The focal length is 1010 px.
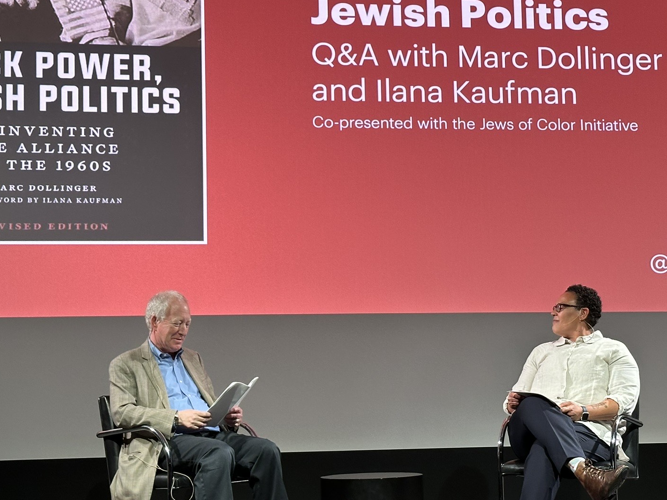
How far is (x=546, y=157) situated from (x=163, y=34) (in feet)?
5.72

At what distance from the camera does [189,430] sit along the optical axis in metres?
3.58

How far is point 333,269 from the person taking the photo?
4335mm

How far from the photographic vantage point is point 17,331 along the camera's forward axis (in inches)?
169

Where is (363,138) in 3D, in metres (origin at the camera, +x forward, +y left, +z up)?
(4.39, -0.13, 0.48)

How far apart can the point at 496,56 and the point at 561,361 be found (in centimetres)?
141

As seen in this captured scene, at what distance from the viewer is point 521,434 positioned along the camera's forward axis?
3.64 meters

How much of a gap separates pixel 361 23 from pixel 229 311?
138cm

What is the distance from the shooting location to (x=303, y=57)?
4.38 meters

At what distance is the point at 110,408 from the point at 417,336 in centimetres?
154

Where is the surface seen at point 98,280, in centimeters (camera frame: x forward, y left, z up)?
(419, 97, -13)

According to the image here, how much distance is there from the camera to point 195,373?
380cm

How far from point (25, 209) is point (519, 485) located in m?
2.45

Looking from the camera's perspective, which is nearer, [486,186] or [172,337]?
[172,337]

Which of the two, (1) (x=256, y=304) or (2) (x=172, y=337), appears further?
(1) (x=256, y=304)

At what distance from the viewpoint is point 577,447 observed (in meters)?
3.55

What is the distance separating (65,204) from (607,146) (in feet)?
7.73

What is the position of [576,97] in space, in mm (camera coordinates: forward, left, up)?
(4507, -1076, 673)

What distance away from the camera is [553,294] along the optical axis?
4.41 meters

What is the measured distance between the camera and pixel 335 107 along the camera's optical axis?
14.4 feet

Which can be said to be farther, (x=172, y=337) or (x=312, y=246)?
(x=312, y=246)
